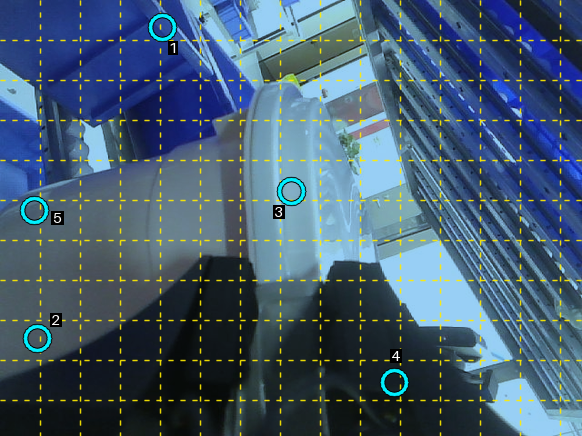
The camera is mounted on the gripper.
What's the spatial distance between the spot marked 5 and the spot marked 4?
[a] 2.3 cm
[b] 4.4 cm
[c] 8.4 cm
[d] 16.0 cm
[d]
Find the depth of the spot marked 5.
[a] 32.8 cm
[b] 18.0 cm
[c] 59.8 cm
[b]
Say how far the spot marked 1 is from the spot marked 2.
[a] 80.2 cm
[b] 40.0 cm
[b]
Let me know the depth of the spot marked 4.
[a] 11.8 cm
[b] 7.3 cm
[b]
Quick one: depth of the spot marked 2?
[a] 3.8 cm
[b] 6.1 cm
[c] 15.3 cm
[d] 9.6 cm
[c]
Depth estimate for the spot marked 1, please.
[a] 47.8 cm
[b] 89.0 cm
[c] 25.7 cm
[a]
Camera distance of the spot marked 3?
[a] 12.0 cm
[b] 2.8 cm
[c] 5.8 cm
[a]
